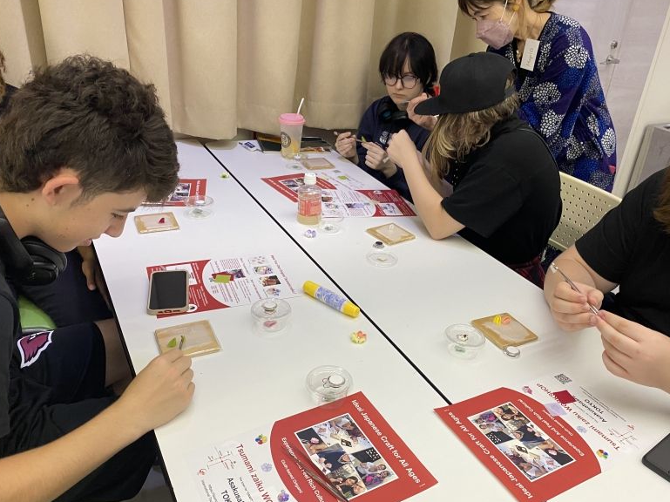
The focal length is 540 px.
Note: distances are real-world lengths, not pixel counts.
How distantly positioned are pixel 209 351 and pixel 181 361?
0.32 ft

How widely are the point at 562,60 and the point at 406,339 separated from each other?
57.9 inches

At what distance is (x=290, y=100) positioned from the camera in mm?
2311

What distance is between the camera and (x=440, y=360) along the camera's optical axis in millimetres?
1043

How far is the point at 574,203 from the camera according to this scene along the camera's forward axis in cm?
175

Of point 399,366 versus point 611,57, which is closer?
point 399,366

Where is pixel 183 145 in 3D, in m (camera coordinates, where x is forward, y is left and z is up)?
(2.17, 0.60, 0.42)

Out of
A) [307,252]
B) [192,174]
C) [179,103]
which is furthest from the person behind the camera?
[179,103]

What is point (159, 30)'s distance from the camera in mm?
1975

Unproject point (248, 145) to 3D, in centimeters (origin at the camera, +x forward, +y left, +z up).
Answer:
(222, 35, 43)

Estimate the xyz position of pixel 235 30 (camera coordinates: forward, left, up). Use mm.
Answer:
(2104, 381, 848)

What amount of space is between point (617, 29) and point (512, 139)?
2.14 meters

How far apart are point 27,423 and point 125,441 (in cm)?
28

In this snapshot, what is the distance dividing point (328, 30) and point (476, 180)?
116 cm

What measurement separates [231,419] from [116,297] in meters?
0.45

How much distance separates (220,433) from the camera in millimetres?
855

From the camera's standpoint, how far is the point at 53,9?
1801 mm

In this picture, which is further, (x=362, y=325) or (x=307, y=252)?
(x=307, y=252)

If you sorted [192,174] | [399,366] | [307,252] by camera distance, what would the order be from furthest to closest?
[192,174] > [307,252] > [399,366]

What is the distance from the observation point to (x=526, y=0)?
80.4 inches

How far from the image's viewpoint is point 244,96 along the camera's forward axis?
2309 mm

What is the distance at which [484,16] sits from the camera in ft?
6.81

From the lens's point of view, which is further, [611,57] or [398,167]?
[611,57]
